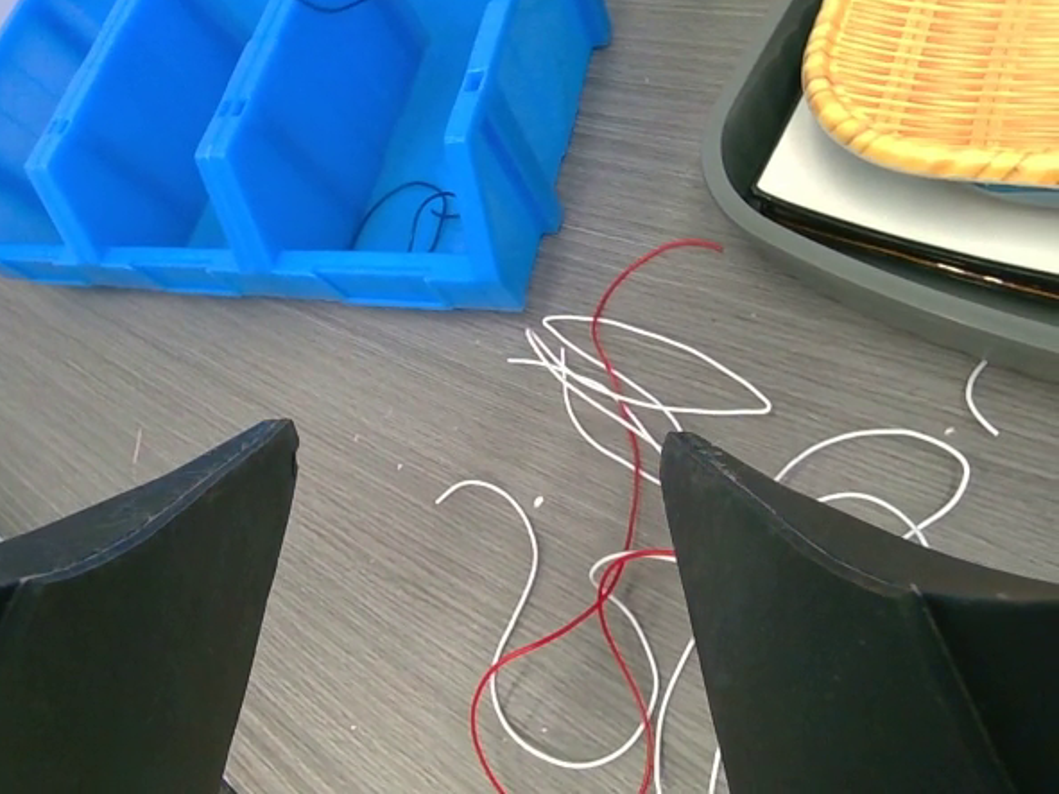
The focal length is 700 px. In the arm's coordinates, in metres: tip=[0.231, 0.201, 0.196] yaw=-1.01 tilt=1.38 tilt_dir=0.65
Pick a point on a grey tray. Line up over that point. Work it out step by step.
Grey tray: at (984, 323)
Where the gripper would land: (651, 590)
Error right in the image ≈ 0.130 m
Error up in the image ≈ 0.066 m
Image right, in the arm's axes = (cos(yaw), sin(yaw)) = (cos(-1.01), sin(-1.01)) = (0.532, -0.847)
Image up, in the arm's axes = (-sin(yaw), cos(yaw)) = (0.847, 0.532)
Move = error right · image right + error up · image up = 0.130 · (0.532, -0.847) + 0.066 · (0.847, 0.532) = (0.125, -0.075) m
New position = tip + move = (0.231, 0.201) + (0.125, -0.075) = (0.356, 0.126) m
Distance to move = √(0.125² + (-0.075)²) = 0.146 m
Already lined up (within 0.02 m)? 0.146 ≥ 0.02, so no
